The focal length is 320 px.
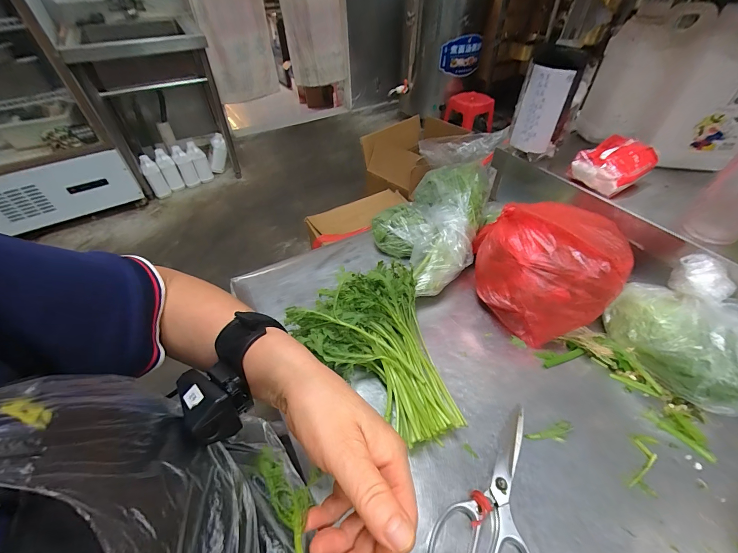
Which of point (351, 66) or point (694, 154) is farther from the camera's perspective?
point (351, 66)

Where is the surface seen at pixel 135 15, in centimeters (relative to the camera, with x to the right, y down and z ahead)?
(-100.5, -112.6, 136.2)

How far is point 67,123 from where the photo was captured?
128.2cm

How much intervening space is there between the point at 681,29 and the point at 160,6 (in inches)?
68.79

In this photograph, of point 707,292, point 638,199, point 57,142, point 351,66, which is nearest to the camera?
point 707,292

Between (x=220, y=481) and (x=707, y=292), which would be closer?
(x=220, y=481)

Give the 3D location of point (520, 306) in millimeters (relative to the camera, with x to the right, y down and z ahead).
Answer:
(212, 42, 443)

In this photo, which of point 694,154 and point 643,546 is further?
point 694,154

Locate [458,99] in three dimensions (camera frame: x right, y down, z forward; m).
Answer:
(0.627, -1.248, 2.228)

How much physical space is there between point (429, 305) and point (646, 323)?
293mm

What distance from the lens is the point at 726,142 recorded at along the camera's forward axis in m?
0.518

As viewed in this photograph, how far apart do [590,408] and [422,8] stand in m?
2.503

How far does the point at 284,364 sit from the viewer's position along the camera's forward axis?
0.722 ft

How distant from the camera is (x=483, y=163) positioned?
2.304 ft

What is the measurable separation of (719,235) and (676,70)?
29.0 cm

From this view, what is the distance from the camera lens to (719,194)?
42.0 centimetres

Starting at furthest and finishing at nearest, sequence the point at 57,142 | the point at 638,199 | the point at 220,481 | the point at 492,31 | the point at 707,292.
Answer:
the point at 492,31 → the point at 57,142 → the point at 638,199 → the point at 707,292 → the point at 220,481

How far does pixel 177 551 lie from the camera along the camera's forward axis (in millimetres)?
156

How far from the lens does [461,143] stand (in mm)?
1254

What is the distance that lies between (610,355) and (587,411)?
0.307 ft

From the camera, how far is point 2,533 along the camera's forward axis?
0.406ft

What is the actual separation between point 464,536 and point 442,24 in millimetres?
2747

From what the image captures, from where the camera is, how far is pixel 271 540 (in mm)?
248
